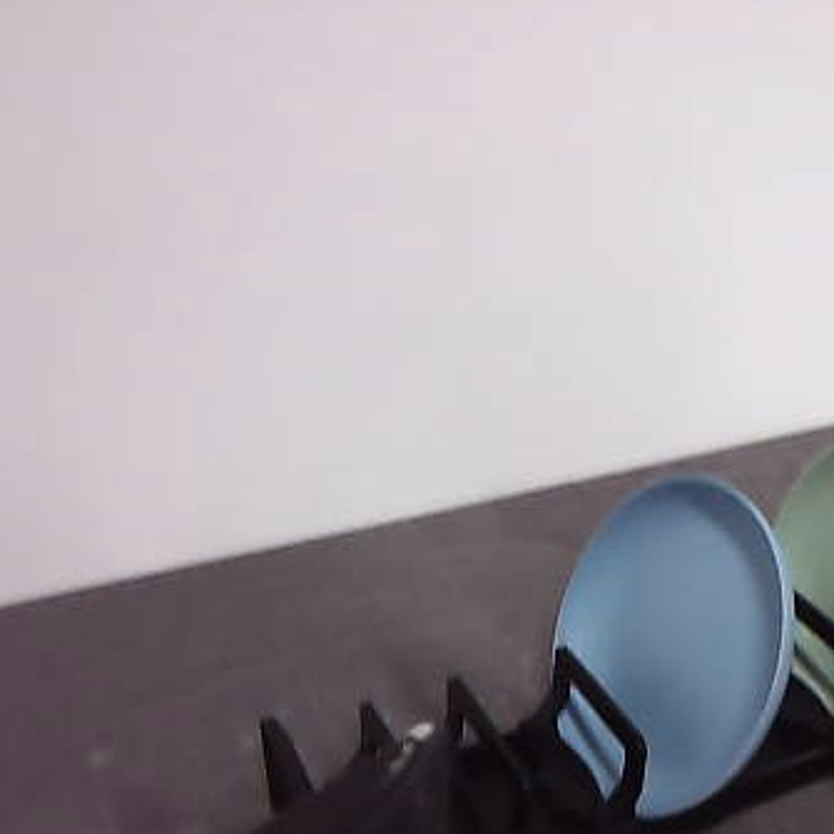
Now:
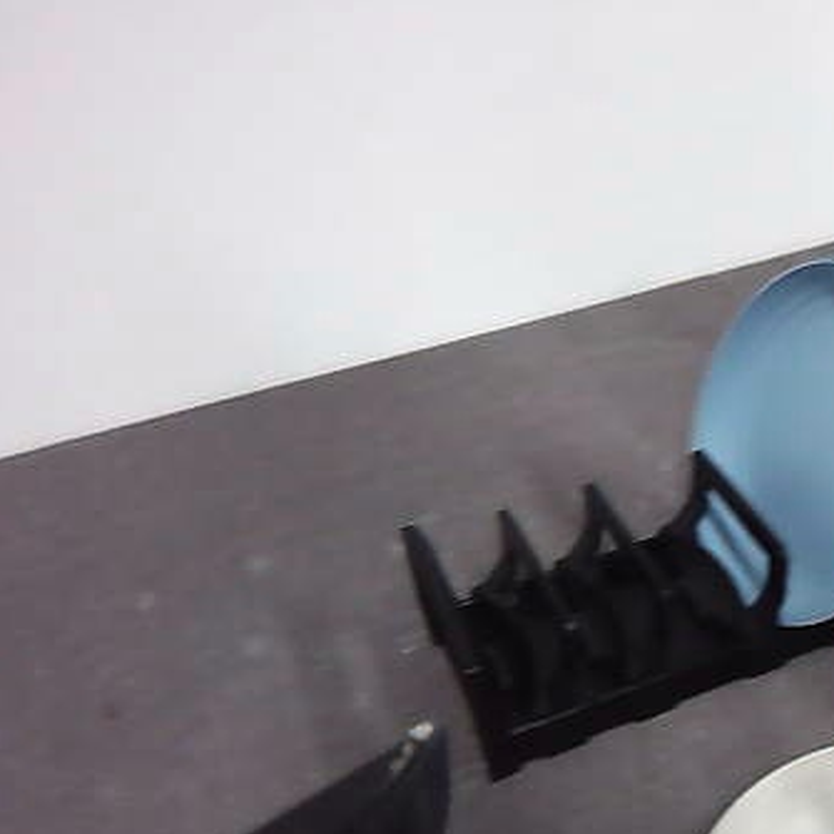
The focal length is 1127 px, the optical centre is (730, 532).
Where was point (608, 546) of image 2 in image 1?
[469, 739]
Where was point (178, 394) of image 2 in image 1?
[23, 583]
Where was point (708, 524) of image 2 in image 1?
[567, 719]
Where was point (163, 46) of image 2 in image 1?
[55, 253]
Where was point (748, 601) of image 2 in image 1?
[605, 794]
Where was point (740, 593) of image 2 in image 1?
[598, 786]
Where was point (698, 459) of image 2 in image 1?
[560, 655]
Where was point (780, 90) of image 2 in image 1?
[642, 323]
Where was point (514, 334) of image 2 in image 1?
[378, 533]
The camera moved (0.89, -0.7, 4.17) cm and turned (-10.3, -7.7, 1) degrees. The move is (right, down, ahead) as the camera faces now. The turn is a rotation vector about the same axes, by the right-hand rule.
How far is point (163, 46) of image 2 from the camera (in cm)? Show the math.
Same point in image 1: (55, 253)
Lens distortion: small
Corrected for the turn = (55, 253) rotated by (10.3, 7.7, -1) degrees = (208, 64)
Parallax in x = 208 - 163 = 45 px
Pixels from centre = 208 - 730 = -522 px
Depth = (focal length * move right - pixels from centre * move ahead) / parallax = (1127 * 0.89 - (-522) * 4.17) / 45 = (1003.03 - (-2176.74)) / 45 = 3179.77 / 45 = 70.7 cm
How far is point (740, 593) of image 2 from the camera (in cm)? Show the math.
Same point in image 1: (598, 786)
Lens distortion: small
Corrected for the turn = (598, 786) rotated by (10.3, 7.7, -1) degrees = (754, 579)
Parallax in x = 754 - 740 = 14 px
Pixels from centre = 754 - 730 = 24 px
Depth = (focal length * move right - pixels from centre * move ahead) / parallax = (1127 * 0.89 - 24 * 4.17) / 14 = (1003.03 - 100.08) / 14 = 902.95 / 14 = 64.5 cm
